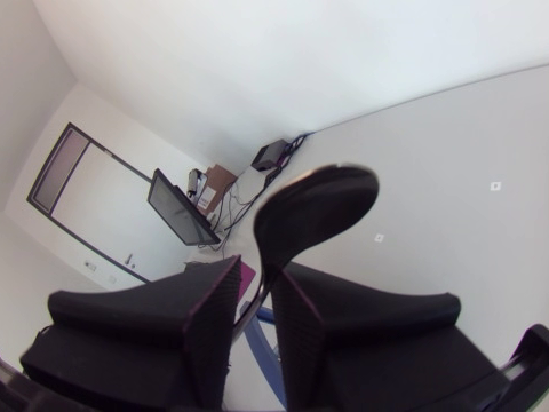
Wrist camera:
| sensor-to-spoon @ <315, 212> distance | 0.2 feet |
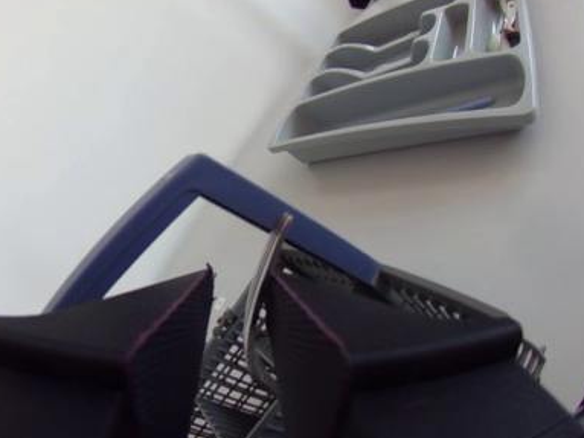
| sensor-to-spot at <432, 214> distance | 0.9 feet |
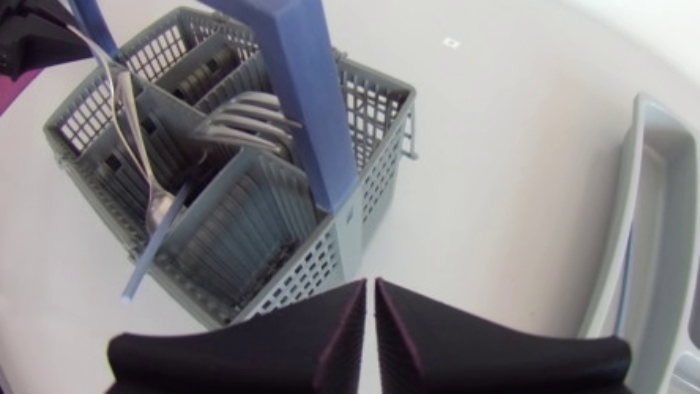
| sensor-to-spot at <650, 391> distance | 0.5 feet |
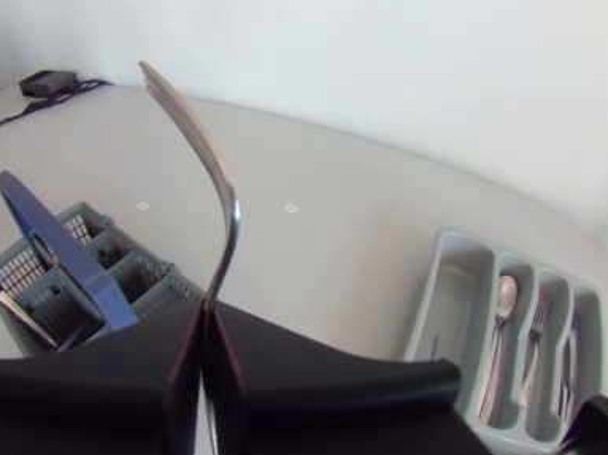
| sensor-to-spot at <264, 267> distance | 1.5 feet |
